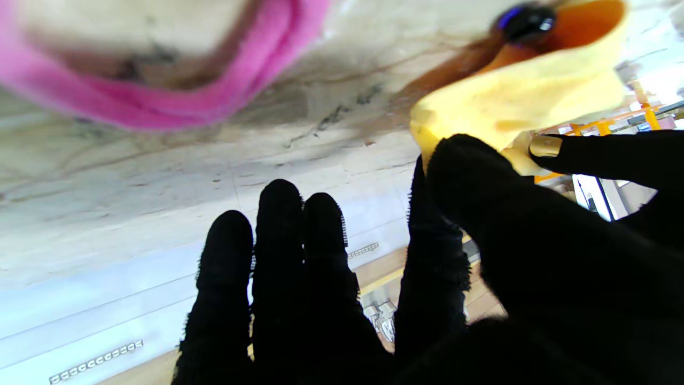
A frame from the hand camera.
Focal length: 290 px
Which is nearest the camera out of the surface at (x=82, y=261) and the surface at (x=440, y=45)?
The surface at (x=440, y=45)
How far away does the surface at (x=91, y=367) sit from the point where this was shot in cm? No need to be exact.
29 centimetres
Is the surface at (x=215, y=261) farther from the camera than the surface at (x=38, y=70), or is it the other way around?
The surface at (x=215, y=261)
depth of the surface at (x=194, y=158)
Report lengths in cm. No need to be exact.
9 centimetres
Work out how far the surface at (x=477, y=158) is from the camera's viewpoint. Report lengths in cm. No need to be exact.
8 centimetres
